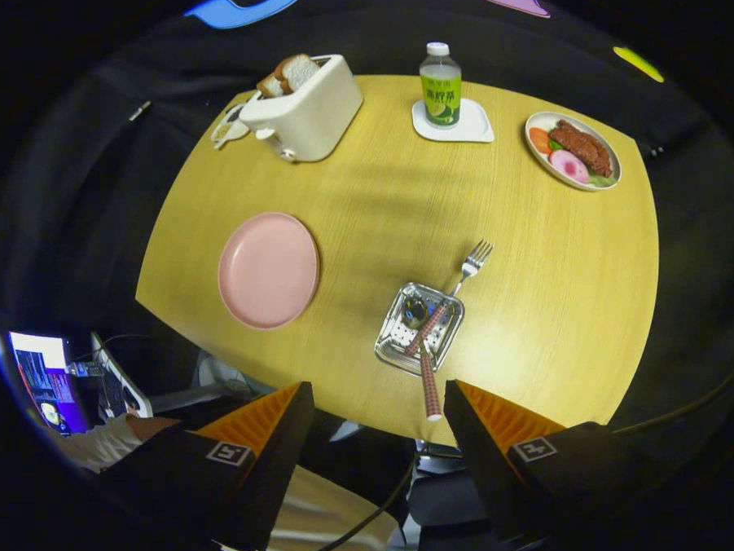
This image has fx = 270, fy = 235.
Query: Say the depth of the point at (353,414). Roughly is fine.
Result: 36 centimetres
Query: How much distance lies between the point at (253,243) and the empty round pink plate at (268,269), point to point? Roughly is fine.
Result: 7 centimetres
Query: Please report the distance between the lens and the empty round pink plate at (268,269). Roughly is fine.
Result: 43 centimetres
